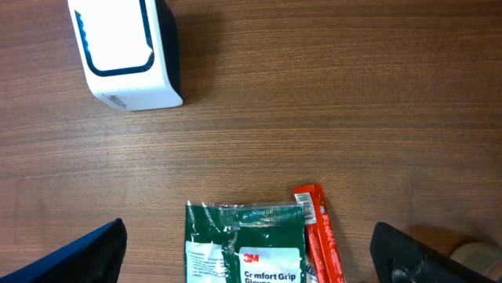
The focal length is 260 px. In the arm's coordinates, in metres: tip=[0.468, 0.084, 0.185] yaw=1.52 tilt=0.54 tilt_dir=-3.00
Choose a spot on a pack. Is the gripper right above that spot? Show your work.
Pack: at (245, 239)
Where the gripper would land: (268, 188)
Offset right in the picture ~ -0.022 m
Offset up in the picture ~ -0.050 m
Picture right, in the arm's axes = (cos(yaw), sin(yaw)) = (cos(1.52), sin(1.52)) = (0.051, 0.999)
Picture up, in the arm's axes = (-sin(yaw), cos(yaw)) = (-0.999, 0.051)
Move = offset right * picture right + offset up * picture up = -0.022 * (0.051, 0.999) + (-0.050) * (-0.999, 0.051) = (0.049, -0.025) m
Target = tip + move = (0.468, 0.084) + (0.049, -0.025) = (0.517, 0.059) m
Distance to move = sqrt(0.049**2 + (-0.025)**2) = 0.055 m
Lined up (within 0.02 m)? 0.055 >= 0.02, so no
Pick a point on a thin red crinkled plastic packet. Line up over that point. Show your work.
Thin red crinkled plastic packet: at (309, 193)
Where the gripper would land: (268, 188)
Offset right in the picture ~ 0.043 m
Offset up in the picture ~ -0.004 m
Picture right, in the arm's axes = (cos(yaw), sin(yaw)) = (cos(1.52), sin(1.52)) = (0.051, 0.999)
Picture up, in the arm's axes = (-sin(yaw), cos(yaw)) = (-0.999, 0.051)
Move = offset right * picture right + offset up * picture up = 0.043 * (0.051, 0.999) + (-0.004) * (-0.999, 0.051) = (0.006, 0.043) m
Target = tip + move = (0.468, 0.084) + (0.006, 0.043) = (0.474, 0.127) m
Distance to move = sqrt(0.006**2 + 0.043**2) = 0.043 m
Lined up before the move (within 0.02 m)? 0.043 >= 0.02, so no
